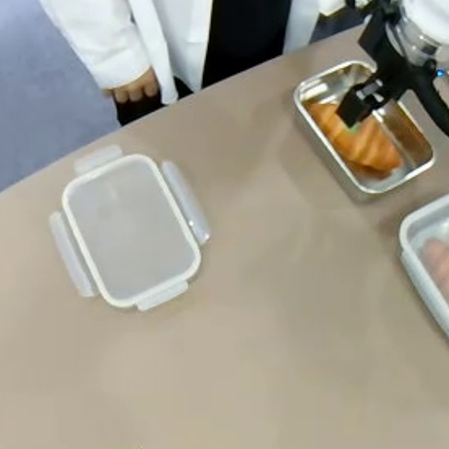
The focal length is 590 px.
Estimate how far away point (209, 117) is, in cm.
76.3
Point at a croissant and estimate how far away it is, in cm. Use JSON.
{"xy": [363, 146], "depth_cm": 74.8}
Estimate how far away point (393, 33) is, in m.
0.545
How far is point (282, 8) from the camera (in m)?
0.796
